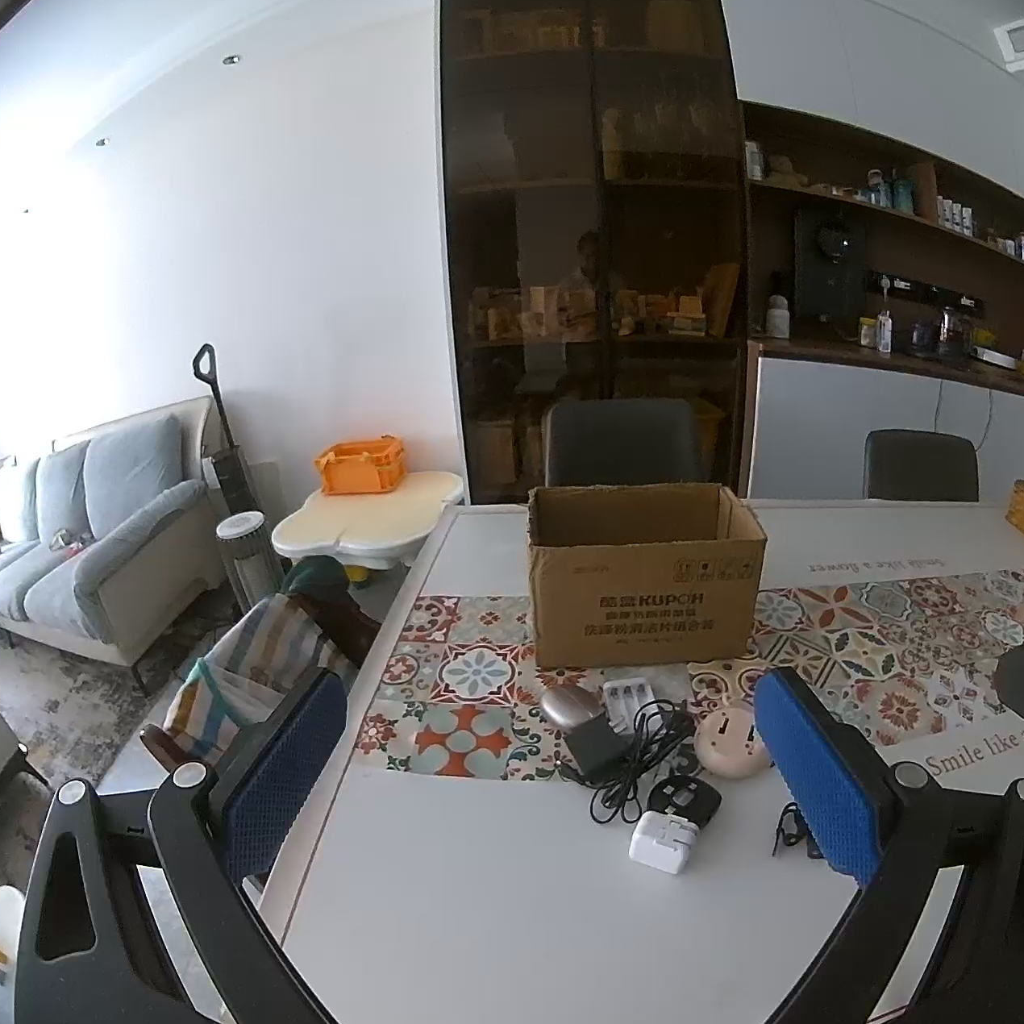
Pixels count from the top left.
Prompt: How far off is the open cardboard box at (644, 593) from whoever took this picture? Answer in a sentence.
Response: Looking through the camera, the open cardboard box at (644, 593) is about 46.7 cm away.

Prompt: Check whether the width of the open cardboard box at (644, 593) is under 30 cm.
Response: yes

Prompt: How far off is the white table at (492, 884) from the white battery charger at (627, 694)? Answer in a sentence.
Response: The 3D distance between the white battery charger at (627, 694) and the white table at (492, 884) comes to 23.1 cm.

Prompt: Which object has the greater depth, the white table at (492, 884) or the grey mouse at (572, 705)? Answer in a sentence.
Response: Of the white table at (492, 884) and the grey mouse at (572, 705), the camera is farther from the grey mouse.

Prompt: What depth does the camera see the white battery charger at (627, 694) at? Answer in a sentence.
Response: The camera is separated from the white battery charger at (627, 694) by 47.1 cm.

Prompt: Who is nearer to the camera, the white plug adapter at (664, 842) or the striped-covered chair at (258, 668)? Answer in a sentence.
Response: Checking the white plug adapter at (664, 842) against the striped-covered chair at (258, 668), the one with less depth is the white plug adapter.

